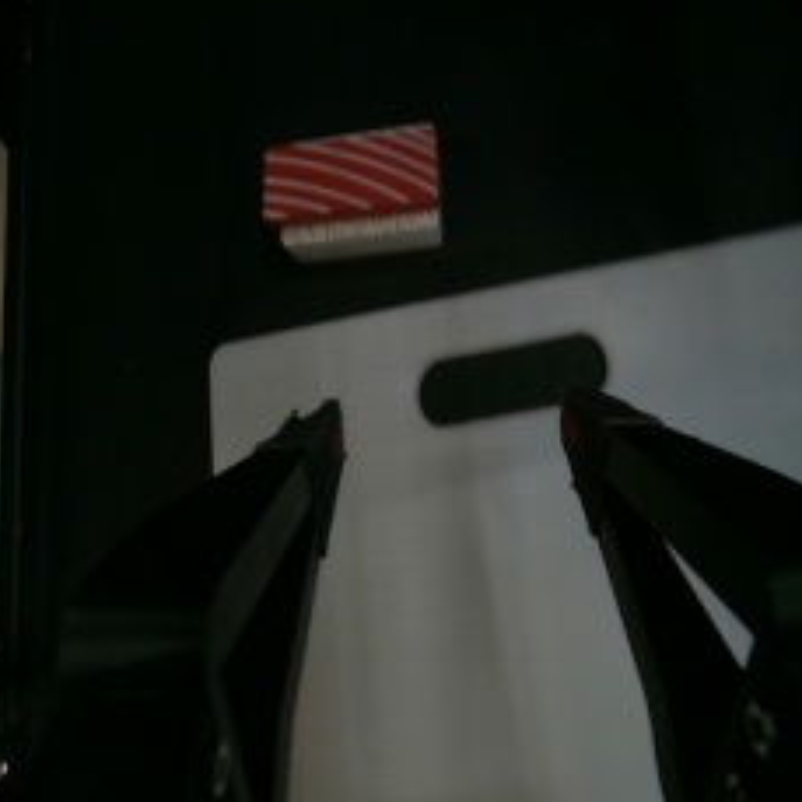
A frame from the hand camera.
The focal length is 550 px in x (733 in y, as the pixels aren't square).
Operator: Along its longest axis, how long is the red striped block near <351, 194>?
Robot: My estimate is 0.081m.
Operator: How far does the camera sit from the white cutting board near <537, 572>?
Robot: I'd estimate 0.232m.
